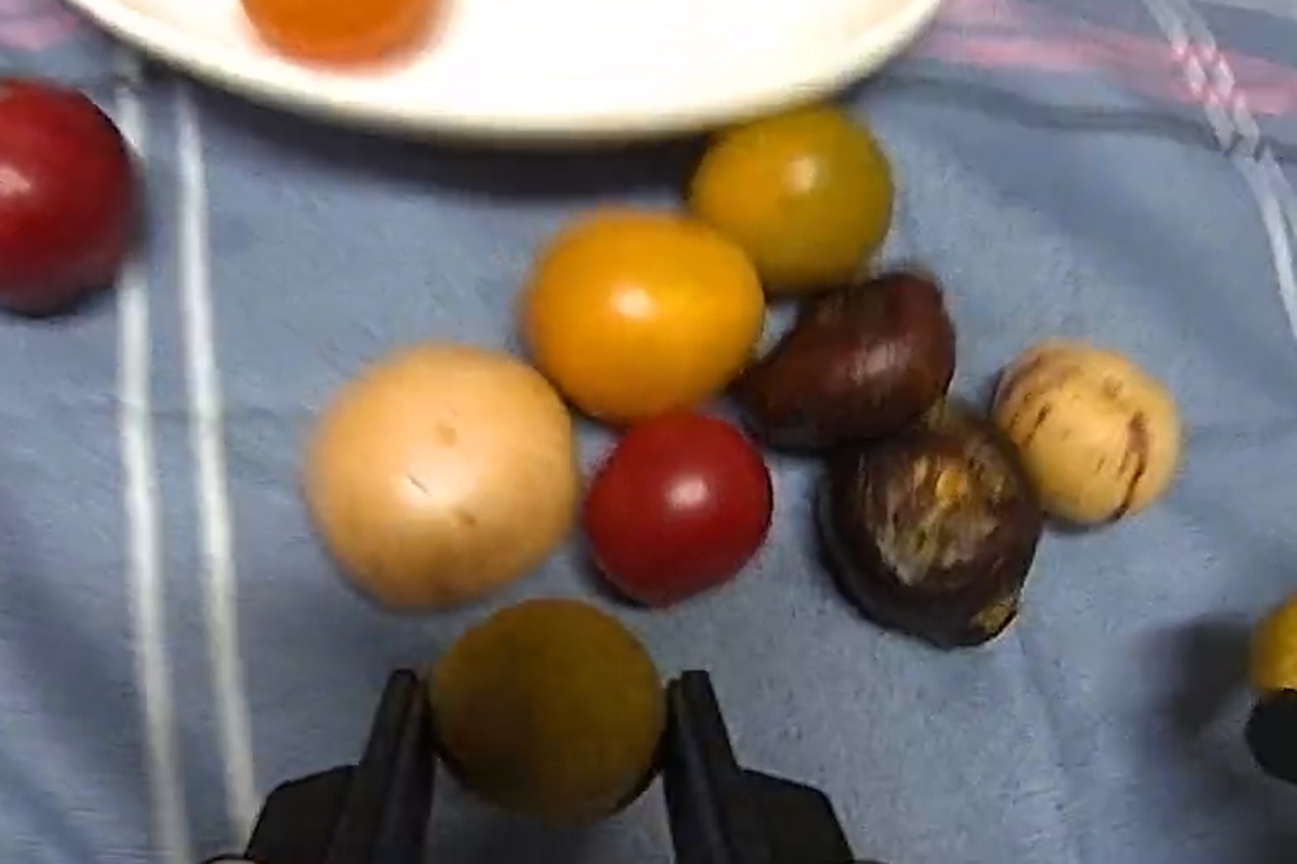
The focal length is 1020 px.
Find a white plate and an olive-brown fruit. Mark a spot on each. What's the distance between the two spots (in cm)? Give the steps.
White plate: pixel (810, 4), depth ~ 22.3 cm
Olive-brown fruit: pixel (544, 707), depth ~ 10.5 cm
Difference across the image ~ 14.8 cm
Depth difference = 22.3 - 10.5 = 11.8 cm
Total distance = sqrt(difference across the image**2 + depth difference**2) = sqrt(14.8**2 + 11.8**2) = 18.9 cm
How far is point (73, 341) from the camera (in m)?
0.177
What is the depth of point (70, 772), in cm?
14.7
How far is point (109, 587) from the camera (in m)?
0.161
